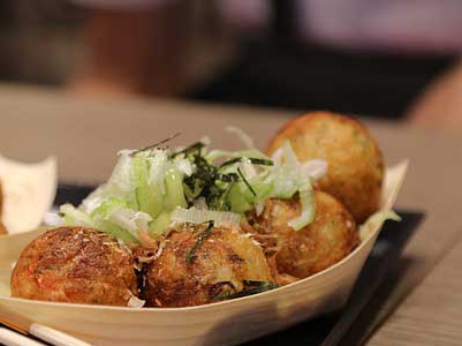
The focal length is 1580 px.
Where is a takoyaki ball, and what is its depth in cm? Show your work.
Position in the image: (203, 266)
Edges: (143, 281), (262, 252)
Apparent size = sqrt((262 - 143)^2 + (281 - 252)^2) = 122 px
Actual size ≈ 4.2 cm
Depth = focal length * actual size / apparent size = 1580 * 4.2 / 122 = 54.4 cm
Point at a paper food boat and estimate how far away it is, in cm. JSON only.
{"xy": [149, 325], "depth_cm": 53.3}
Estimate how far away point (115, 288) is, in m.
0.536
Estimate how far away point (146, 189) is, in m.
0.570
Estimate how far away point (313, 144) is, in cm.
62.3
